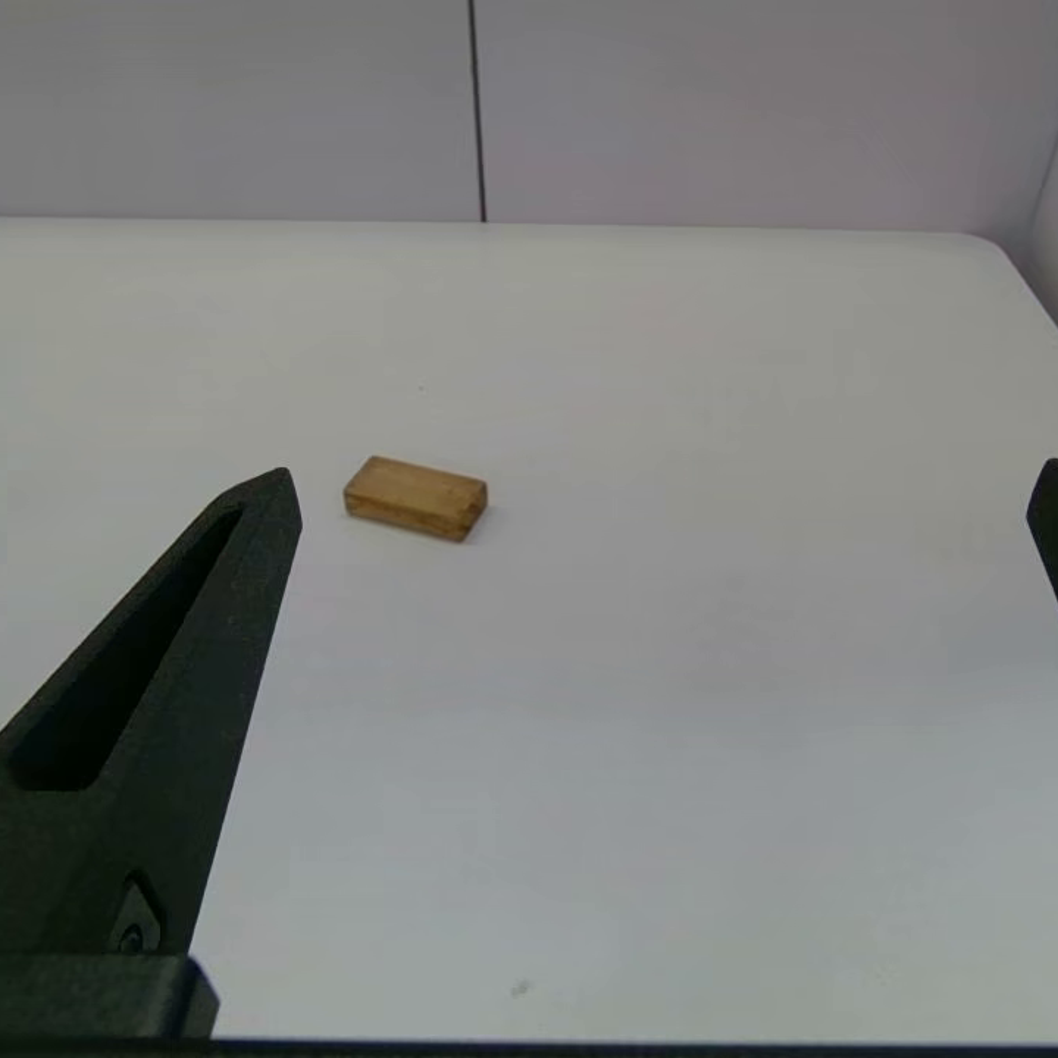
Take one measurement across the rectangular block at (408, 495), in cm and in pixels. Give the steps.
Physical size ≈ 5.9 cm
Edges: (349, 481), (479, 513)
Size in pixels = √((479 − 349)² + (513 − 481)²) = 134 px
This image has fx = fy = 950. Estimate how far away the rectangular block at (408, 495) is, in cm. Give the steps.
Distance = focal length × physical size / size in pixels = 950 × 5.9 / 134 = 41.8 cm
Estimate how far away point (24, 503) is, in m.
0.424
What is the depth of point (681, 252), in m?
0.630
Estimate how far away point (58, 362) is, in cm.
52.2
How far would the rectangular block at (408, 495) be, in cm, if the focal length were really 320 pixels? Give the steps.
Distance = focal length × physical size / size in pixels = 320 × 5.9 / 134 = 14.1 cm
